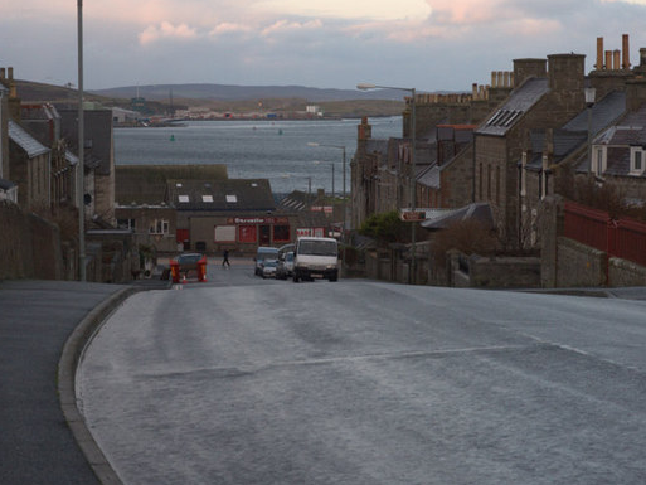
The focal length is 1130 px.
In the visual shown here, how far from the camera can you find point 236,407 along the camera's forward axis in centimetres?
1105

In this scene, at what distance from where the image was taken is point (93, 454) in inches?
357

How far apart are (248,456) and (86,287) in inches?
594

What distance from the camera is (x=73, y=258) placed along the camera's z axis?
42.1m

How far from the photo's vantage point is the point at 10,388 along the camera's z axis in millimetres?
11440

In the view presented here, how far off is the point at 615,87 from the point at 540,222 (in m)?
21.6

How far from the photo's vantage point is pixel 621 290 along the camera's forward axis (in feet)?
88.1

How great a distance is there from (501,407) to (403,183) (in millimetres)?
66333

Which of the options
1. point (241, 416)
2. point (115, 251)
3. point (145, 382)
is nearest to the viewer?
point (241, 416)

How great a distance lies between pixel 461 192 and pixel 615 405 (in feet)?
200

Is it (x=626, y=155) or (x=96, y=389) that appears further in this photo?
(x=626, y=155)

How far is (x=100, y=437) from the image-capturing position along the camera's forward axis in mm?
10075

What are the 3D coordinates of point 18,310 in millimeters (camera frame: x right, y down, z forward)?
(-4656, 1039, 17398)

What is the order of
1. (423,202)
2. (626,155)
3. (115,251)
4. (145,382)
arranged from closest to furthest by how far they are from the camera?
(145,382) → (626,155) → (115,251) → (423,202)

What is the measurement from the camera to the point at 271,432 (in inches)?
392

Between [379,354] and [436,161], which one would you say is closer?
[379,354]

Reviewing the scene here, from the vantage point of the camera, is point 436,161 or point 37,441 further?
point 436,161

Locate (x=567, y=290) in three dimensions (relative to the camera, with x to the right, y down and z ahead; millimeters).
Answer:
(6205, 1216, 28642)

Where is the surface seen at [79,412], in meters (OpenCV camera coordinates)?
(-2.34, 1.63, 10.94)

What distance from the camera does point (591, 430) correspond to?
957 cm

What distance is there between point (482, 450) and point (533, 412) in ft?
4.39

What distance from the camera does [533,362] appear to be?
12.8 m

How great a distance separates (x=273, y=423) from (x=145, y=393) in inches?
86.6
